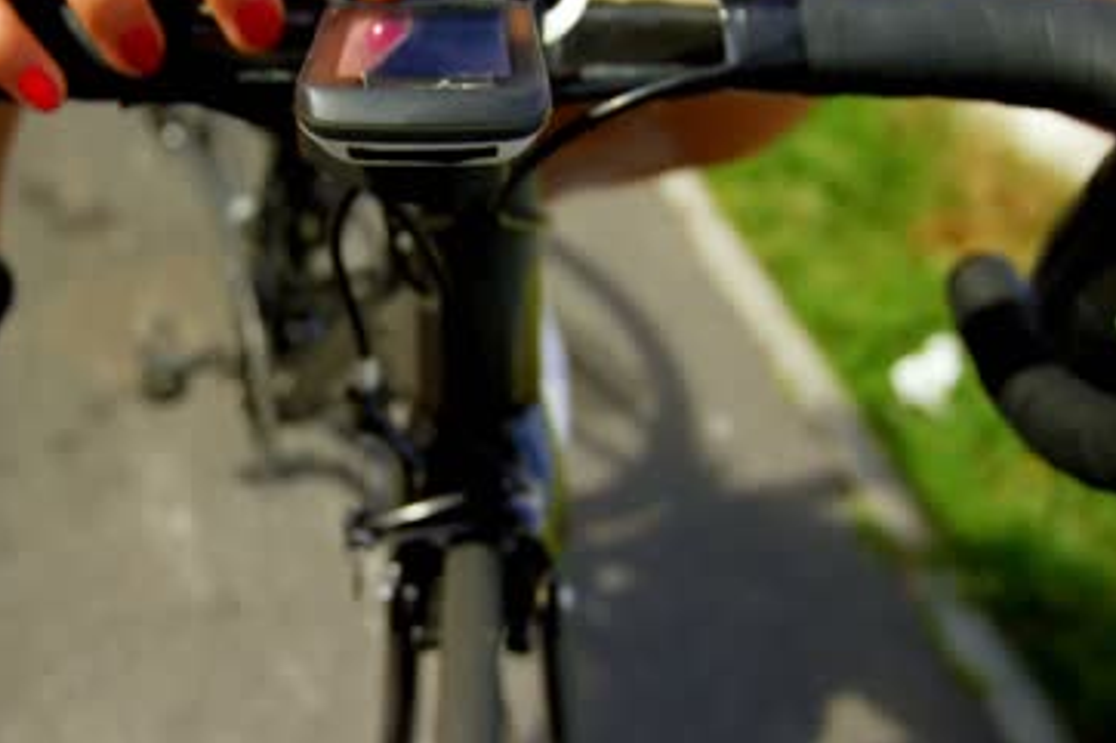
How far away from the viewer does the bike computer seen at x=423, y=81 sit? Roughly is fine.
Around 51 centimeters.
